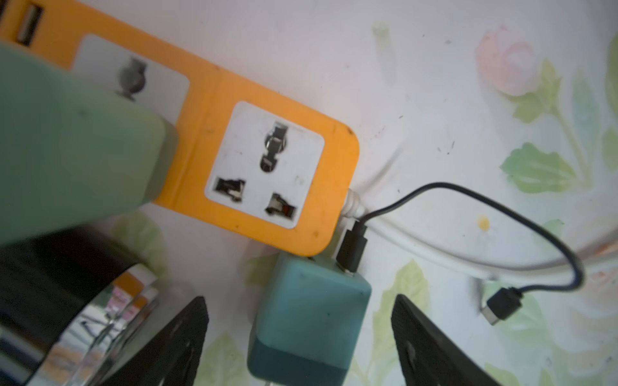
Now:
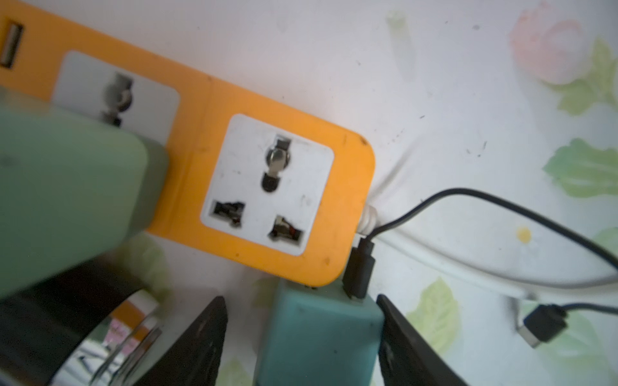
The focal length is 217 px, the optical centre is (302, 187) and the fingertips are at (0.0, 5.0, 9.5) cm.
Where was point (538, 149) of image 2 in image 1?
[496, 150]
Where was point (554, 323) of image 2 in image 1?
[512, 303]
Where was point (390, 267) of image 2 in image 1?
[370, 249]
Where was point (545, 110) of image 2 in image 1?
[503, 117]
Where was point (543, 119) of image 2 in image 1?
[501, 124]
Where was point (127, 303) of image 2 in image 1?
[128, 274]
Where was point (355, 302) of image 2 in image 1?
[348, 275]
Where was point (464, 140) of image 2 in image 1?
[435, 139]
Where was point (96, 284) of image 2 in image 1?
[96, 255]
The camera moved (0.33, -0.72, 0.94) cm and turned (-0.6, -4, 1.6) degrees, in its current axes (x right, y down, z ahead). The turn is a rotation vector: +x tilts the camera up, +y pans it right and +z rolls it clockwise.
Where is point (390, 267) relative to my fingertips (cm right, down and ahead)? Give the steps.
Match in image 1: (370, 249)
Lens distortion: small
Without the rotation = (370, 249) rotated by (0.6, 4, -1.6) degrees = (389, 246)
Parallax in y = 246 - 267 = -21 px
Pixels from centre = 246 - 187 = 59 px
Depth = (focal length * move down - pixels from centre * move ahead) / parallax = (217 * (-0.72) - 59 * 0.94) / (-21) = (-156.24 - 55.46) / (-21) = -211.7 / (-21) = 10.1 cm
Right of the camera: about 4.1 cm
Down from the camera: about 3.5 cm
Offset = (right, down, depth) - fingertips = (4.1, 3.5, 10.1) - (0.0, 5.0, 9.5) = (4.1, -1.5, 0.6) cm
Between the fingers? maybe
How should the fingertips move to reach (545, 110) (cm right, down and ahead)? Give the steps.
Match in image 1: (503, 117)
Lens distortion: small
Without the rotation = (503, 117) rotated by (0.6, 4, -1.6) degrees = (532, 103)
Parallax in x = 532 - 545 = -13 px
Pixels from centre = 532 - 302 = 230 px
Depth = (focal length * move right - pixels from centre * move ahead) / parallax = (217 * 0.33 - 230 * 0.94) / (-13) = (71.61 - 216.2) / (-13) = -144.59 / (-13) = 11.1 cm
Right of the camera: about 12.5 cm
Down from the camera: about -3.7 cm
Offset = (right, down, depth) - fingertips = (12.5, -3.7, 11.1) - (0.0, 5.0, 9.5) = (12.5, -8.7, 1.6) cm
Between the fingers? no
